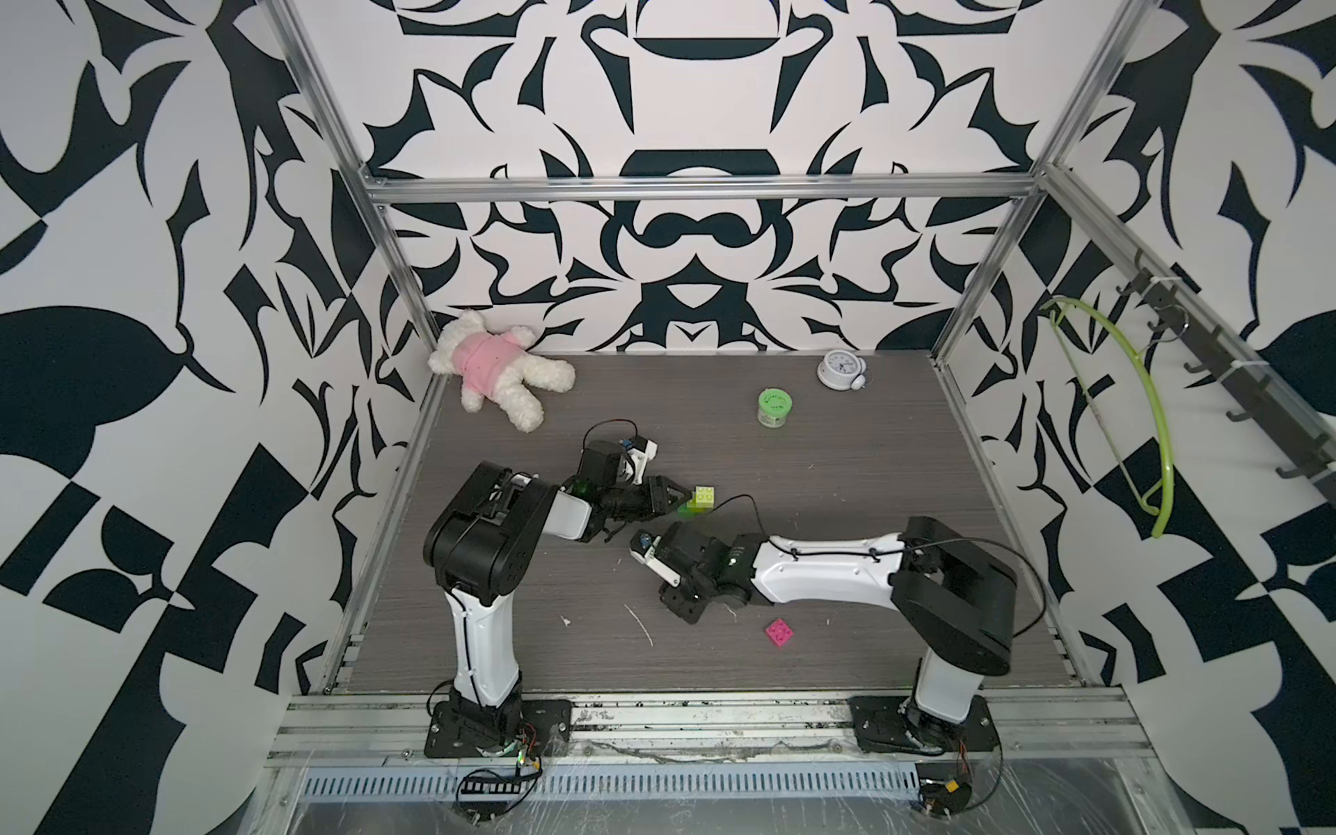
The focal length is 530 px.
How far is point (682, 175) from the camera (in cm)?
95.1
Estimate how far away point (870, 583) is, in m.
0.50
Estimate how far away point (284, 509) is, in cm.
78.8
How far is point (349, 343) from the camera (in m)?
0.94
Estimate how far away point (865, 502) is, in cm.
99.6
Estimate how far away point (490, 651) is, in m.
0.59
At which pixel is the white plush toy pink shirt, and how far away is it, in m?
(489, 364), 1.080 m
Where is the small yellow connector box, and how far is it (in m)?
(941, 787), 0.714 m
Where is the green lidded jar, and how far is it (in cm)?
(774, 403), 108.0 cm
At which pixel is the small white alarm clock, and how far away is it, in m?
(843, 369), 1.156 m
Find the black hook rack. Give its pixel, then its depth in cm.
(1160, 294), 69.5 cm
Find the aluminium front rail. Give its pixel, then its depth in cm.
(312, 730), 76.5 cm
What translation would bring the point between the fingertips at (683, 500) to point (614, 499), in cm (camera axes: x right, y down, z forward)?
-11.5, -2.1, -10.9
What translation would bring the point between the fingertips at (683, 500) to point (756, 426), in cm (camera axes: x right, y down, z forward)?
15.6, -13.1, 14.2
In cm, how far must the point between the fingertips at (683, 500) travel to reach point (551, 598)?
28.1
